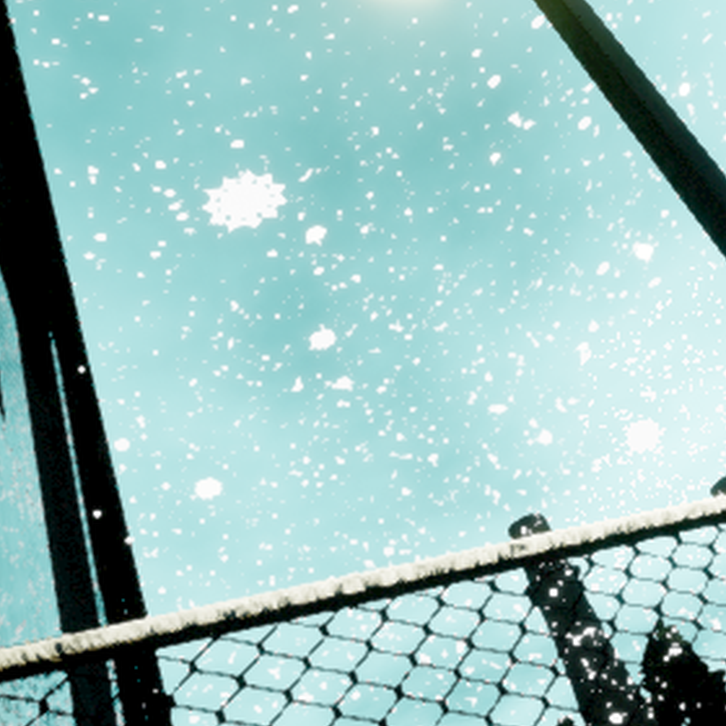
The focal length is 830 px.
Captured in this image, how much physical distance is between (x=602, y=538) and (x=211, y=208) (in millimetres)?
1348

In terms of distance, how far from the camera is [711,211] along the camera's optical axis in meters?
4.26

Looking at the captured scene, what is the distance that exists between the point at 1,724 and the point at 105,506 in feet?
47.3

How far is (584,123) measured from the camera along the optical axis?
33.5ft

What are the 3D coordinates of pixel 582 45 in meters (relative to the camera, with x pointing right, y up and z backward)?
(1.37, 1.85, -5.35)

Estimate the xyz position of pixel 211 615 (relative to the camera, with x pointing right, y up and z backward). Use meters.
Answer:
(-0.36, -0.63, -2.02)

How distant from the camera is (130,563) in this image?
22630 mm

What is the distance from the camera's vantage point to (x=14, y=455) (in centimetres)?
1165

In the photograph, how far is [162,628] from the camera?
2.00 m

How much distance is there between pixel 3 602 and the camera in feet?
26.8

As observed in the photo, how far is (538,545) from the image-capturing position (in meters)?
2.26

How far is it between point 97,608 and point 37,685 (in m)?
3.62

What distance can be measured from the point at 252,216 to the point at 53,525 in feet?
41.2

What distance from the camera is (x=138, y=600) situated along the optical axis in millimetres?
23964

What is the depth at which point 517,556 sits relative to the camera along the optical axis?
2.25 meters

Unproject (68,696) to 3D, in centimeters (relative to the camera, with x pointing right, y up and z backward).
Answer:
(-386, -453, -1124)

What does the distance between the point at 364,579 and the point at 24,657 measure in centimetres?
79
